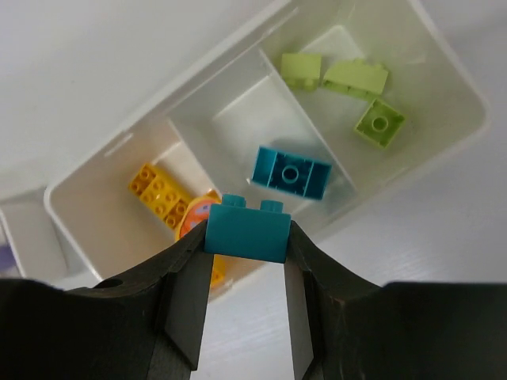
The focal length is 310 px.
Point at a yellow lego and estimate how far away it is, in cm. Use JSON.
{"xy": [154, 186], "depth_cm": 29.0}
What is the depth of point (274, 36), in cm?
22.0
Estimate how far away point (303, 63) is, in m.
0.248
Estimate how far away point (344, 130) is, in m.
0.278
